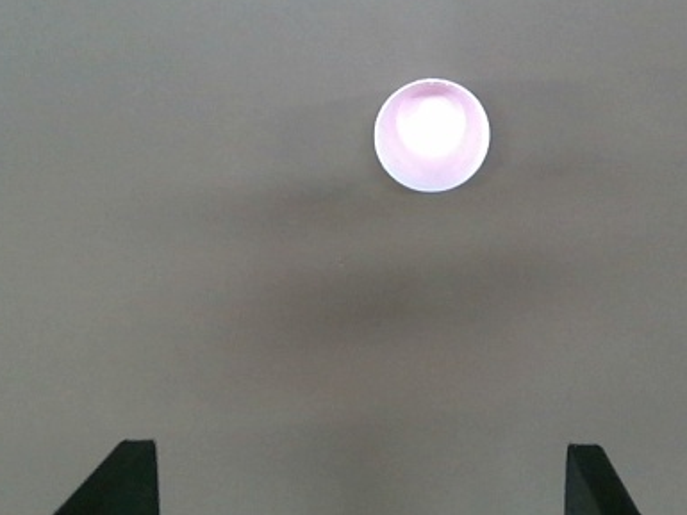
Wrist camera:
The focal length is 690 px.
Question: how far apart point x=686, y=375 and point x=291, y=161
Answer in centimeters. Format: JSON
Answer: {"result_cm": 37.9}

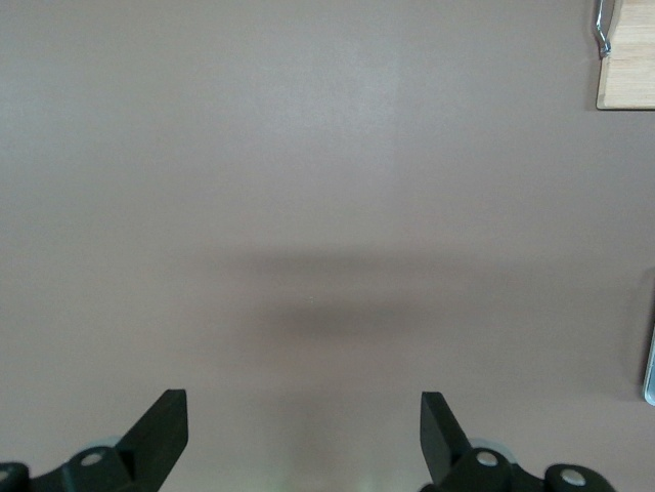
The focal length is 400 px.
Question: how far apart point x=7, y=290 and point x=353, y=192
Answer in centimeters. Format: JSON
Answer: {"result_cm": 53.2}

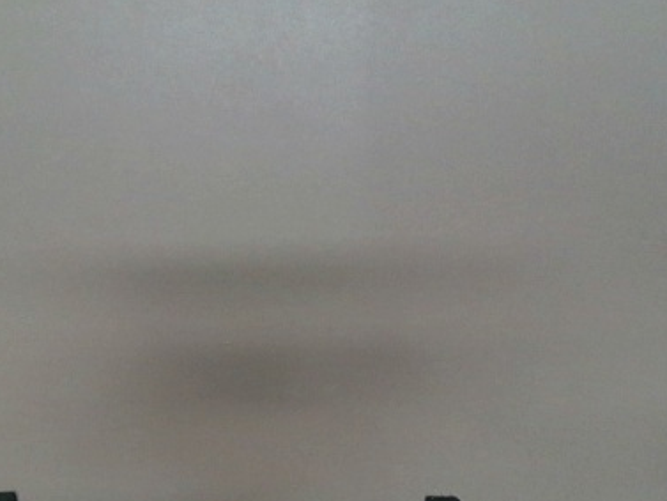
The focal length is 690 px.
Question: how far apart point x=328, y=53 and point x=432, y=374
Answer in centimeters. Format: JSON
Answer: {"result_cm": 27.2}

